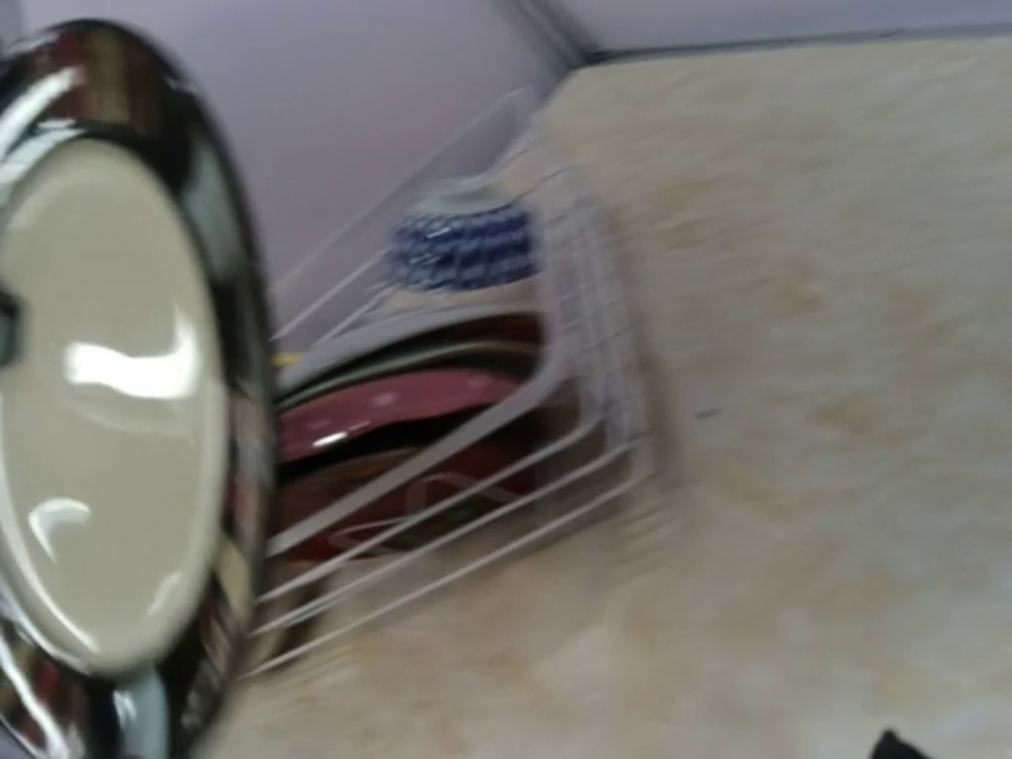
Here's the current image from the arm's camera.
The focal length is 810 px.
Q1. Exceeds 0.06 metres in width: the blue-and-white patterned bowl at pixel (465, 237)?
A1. Yes.

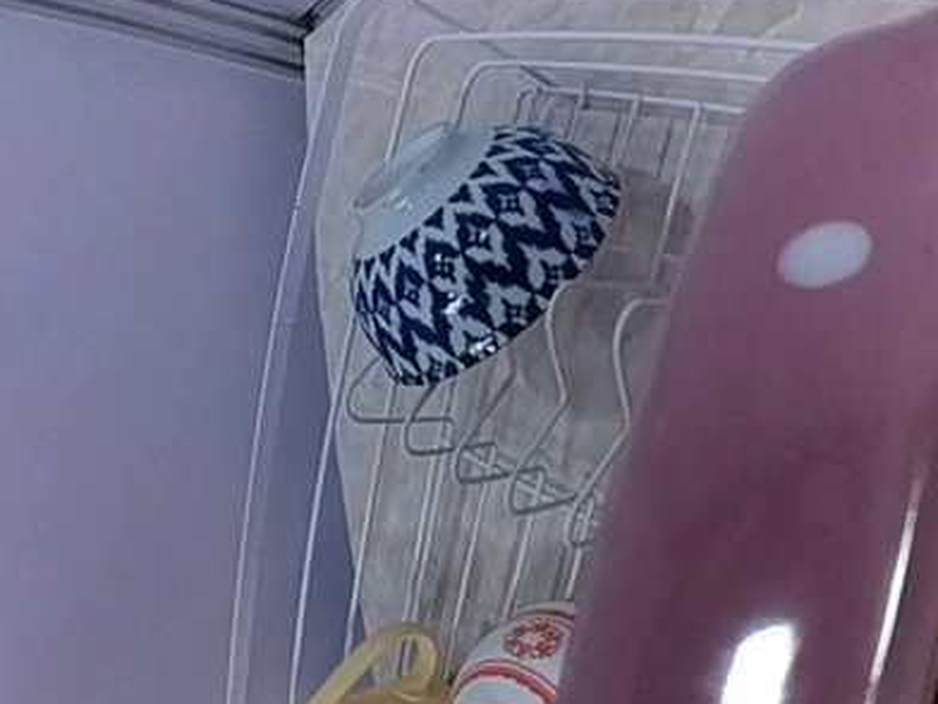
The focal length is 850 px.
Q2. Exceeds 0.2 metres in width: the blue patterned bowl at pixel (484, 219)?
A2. No.

